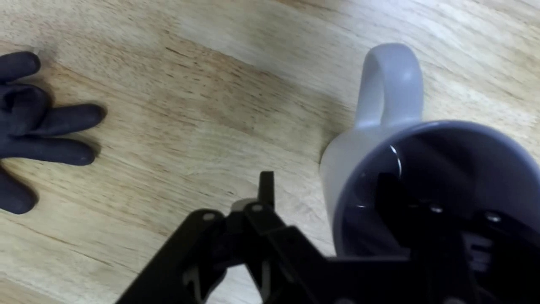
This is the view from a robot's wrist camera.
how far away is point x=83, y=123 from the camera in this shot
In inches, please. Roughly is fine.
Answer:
10
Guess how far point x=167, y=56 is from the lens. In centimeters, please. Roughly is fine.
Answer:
24
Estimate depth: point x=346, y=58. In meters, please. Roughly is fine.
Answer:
0.24
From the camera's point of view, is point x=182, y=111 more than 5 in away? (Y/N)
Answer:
Y
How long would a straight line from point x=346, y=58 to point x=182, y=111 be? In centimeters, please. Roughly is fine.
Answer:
14
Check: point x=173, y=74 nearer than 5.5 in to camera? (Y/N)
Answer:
N
